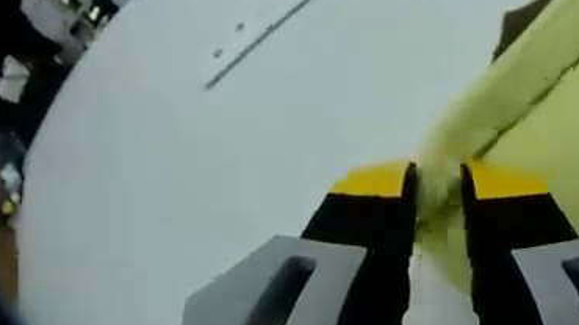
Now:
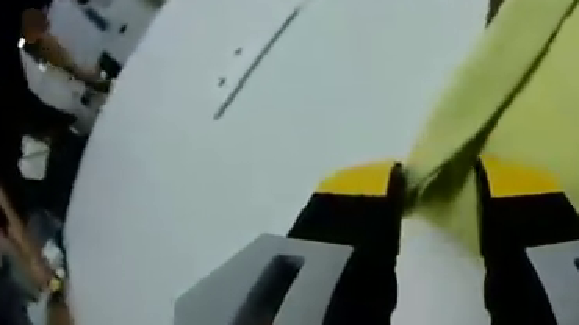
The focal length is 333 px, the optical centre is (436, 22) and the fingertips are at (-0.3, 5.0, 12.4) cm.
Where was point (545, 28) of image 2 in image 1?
[555, 68]
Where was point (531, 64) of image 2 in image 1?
[537, 97]
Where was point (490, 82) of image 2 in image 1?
[496, 106]
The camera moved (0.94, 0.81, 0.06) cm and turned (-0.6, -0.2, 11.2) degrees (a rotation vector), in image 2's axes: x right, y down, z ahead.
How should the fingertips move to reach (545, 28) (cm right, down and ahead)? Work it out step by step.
Match in image 1: (555, 68)
Lens distortion: too large to triangulate
Depth by eye ≈ 15.2 cm
Right of the camera = (x - centre x) * depth / focal length = (545 - 436) * 15.2 / 333 = 5.0 cm
Down from the camera = (y - centre y) * depth / focal length = (28 - 22) * 15.2 / 333 = 0.3 cm
From the fingertips = (right, down, depth) - fingertips = (5.0, 0.3, 15.2) - (-0.3, 5.0, 12.4) = (5.3, -4.7, 2.8) cm
Between the fingers? no
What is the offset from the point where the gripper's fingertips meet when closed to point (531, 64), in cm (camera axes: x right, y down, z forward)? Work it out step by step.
Match in image 1: (537, 97)
Lens distortion: too large to triangulate
Depth by eye ≈ 14.5 cm
Right of the camera ≈ 4.3 cm
Down from the camera ≈ 1.9 cm
From the fingertips = (right, down, depth) - fingertips = (4.3, 1.9, 14.5) - (-0.3, 5.0, 12.4) = (4.6, -3.1, 2.1) cm
Between the fingers? no
